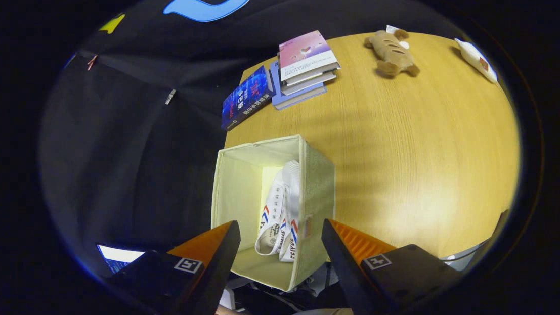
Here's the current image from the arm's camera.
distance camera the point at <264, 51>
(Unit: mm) That's 666 mm.
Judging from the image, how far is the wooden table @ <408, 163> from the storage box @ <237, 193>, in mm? Estimated: 380 mm.
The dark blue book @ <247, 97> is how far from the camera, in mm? Approximately 526 mm.
